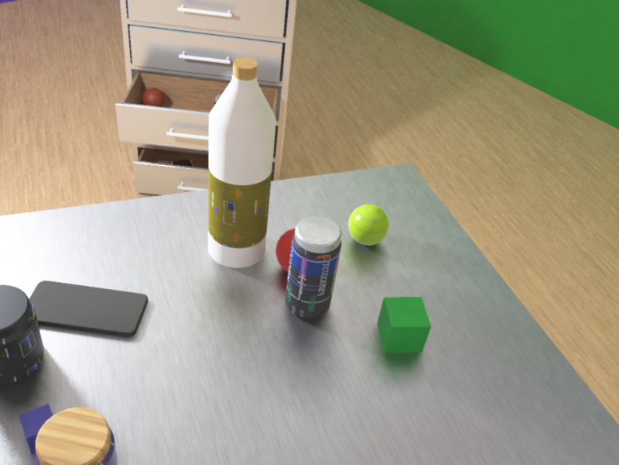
- Depth-wise, which is further back, the ball at column 368, row 225 or the block at column 403, row 325?
- the ball
- What is the depth value of the bottle at column 240, row 170?
- 85.5 cm
- What's the as-the-crow-flies distance from the ball at column 368, row 225 to the block at column 403, row 325?
- 20.3 cm
- Camera-to-phone at column 88, row 308 range?
- 87.2 cm
- Camera distance of the spot at pixel column 381, row 425?
- 79.1 cm
- What's the camera depth reading for the spot at pixel column 58, row 415?
- 62.7 cm
- Distance, the bottle at column 240, row 170 to the phone at column 88, row 308?
- 27.7 cm
